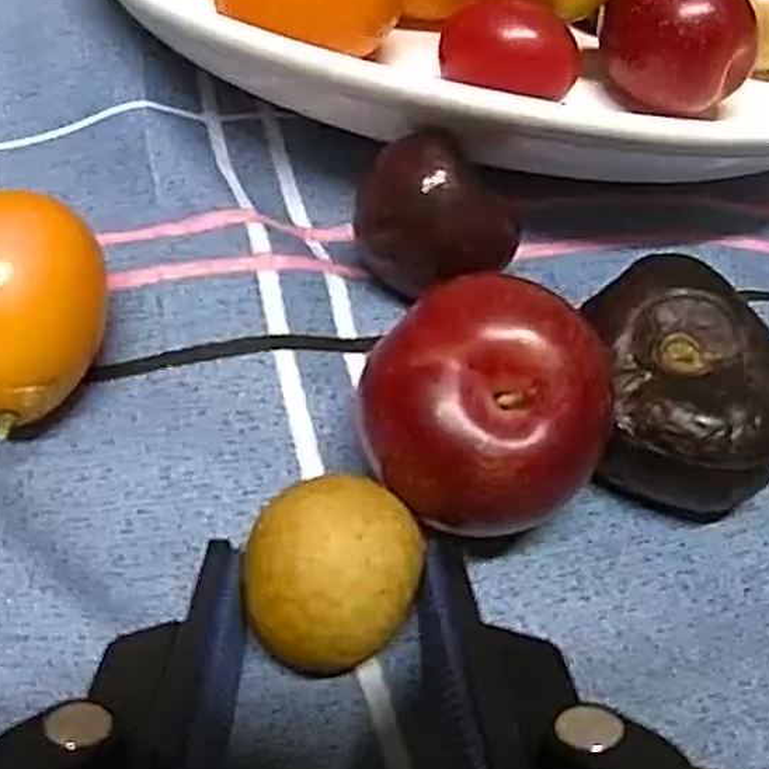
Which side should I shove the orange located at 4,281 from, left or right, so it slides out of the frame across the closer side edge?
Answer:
right
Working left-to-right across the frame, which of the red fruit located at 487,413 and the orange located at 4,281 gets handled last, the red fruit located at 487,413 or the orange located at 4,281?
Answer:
the red fruit
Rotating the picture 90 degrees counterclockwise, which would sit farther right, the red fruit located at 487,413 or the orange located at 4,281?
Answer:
the red fruit
